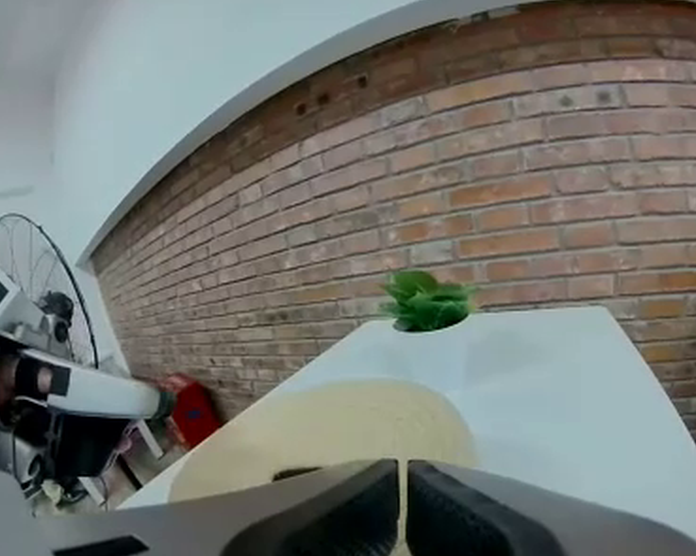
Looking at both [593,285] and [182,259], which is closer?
[593,285]

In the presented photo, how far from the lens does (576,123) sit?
0.461m

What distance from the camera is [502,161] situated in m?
0.560

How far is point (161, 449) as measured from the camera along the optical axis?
173.5cm

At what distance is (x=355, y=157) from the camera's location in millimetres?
743

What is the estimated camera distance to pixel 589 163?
0.462 meters

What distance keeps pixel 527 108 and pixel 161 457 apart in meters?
2.655

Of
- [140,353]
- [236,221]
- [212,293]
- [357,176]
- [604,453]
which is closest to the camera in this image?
[604,453]

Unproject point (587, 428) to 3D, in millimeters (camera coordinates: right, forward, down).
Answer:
(238, 198, 147)

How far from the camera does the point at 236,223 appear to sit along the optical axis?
3.358 ft

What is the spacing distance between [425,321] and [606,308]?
0.493m

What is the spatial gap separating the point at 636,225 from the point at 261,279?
108.8cm

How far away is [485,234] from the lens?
1.993 feet

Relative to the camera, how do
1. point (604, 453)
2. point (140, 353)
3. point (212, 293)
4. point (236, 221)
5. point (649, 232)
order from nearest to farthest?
point (604, 453) < point (649, 232) < point (236, 221) < point (212, 293) < point (140, 353)

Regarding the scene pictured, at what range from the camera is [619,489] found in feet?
0.401

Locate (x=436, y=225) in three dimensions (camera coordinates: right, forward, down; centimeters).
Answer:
(20.8, 66.5, -13.1)

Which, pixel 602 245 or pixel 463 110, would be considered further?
pixel 463 110

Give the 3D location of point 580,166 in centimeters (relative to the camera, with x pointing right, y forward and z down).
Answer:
(47.2, 47.5, -25.8)

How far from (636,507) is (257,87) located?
1024mm

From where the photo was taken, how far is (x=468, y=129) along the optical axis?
0.585 meters

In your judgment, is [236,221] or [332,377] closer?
[332,377]

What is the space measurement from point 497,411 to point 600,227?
1.626 feet

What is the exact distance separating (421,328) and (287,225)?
0.652 metres
